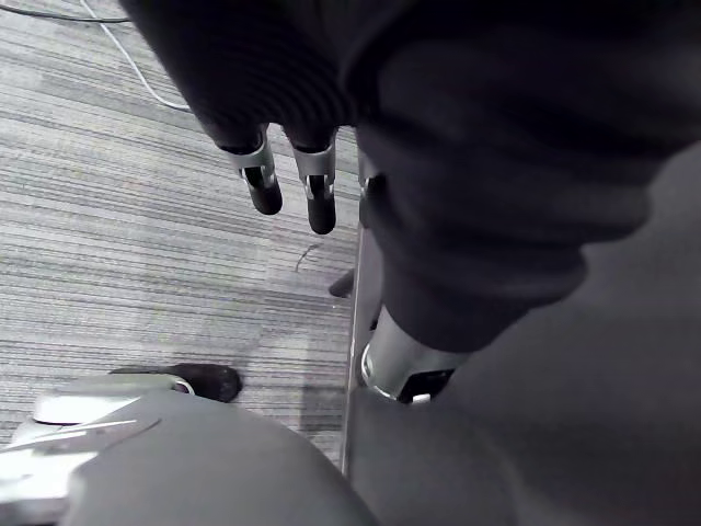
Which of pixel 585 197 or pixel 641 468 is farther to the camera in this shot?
pixel 641 468

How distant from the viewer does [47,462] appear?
6.54 inches

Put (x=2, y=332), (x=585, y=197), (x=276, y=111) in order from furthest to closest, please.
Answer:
(x=2, y=332)
(x=276, y=111)
(x=585, y=197)

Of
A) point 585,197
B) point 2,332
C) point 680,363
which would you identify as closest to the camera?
point 585,197

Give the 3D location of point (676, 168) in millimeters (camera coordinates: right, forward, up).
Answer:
(112, 117, 37)

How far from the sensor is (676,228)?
114 millimetres

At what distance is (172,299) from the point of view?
21.09 inches

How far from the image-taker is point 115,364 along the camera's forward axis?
498 mm

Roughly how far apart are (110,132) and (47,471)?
0.561 metres

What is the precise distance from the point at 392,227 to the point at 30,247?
638 millimetres

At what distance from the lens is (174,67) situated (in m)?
0.070

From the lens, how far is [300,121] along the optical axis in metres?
0.082

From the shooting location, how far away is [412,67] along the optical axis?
0.053m

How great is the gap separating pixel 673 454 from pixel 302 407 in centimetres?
54.0

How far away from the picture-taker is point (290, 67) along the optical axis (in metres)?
0.068

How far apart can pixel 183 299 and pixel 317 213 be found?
0.454m

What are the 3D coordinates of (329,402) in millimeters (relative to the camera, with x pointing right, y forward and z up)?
(-56, 596, -231)

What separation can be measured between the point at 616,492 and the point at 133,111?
0.732 metres

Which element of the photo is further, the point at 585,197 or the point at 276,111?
the point at 276,111

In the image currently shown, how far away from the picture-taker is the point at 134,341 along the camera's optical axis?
511mm

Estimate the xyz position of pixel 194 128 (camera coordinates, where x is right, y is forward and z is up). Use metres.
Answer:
(-0.290, 0.582, 0.254)

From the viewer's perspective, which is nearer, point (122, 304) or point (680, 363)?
point (680, 363)

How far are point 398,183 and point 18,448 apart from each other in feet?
0.923
